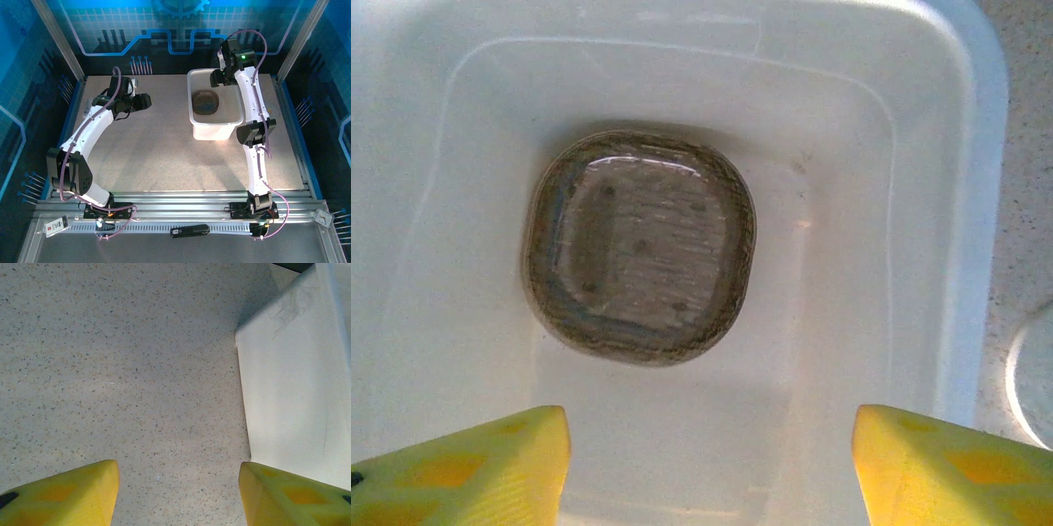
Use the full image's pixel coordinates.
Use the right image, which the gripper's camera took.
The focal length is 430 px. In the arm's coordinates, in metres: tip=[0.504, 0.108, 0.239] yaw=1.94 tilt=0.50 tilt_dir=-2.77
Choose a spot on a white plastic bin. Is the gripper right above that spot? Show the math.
White plastic bin: pixel (978, 164)
Where the gripper would land: (709, 334)
Offset right in the image ≈ 0.098 m
Offset up in the image ≈ 0.073 m
Image right, in the arm's axes = (cos(yaw), sin(yaw)) = (cos(1.94), sin(1.94)) = (-0.361, 0.933)
Image up, in the arm's axes = (-sin(yaw), cos(yaw)) = (-0.933, -0.361)
Move = offset right × image right + offset up × image up = 0.098 × (-0.361, 0.933) + 0.073 × (-0.933, -0.361) = (-0.103, 0.065) m
New position = tip + move = (0.504, 0.108) + (-0.103, 0.065) = (0.401, 0.173) m
Distance to move = √((-0.103)² + 0.065²) = 0.122 m
Lined up (within 0.02 m)? 0.122 ≥ 0.02, so no
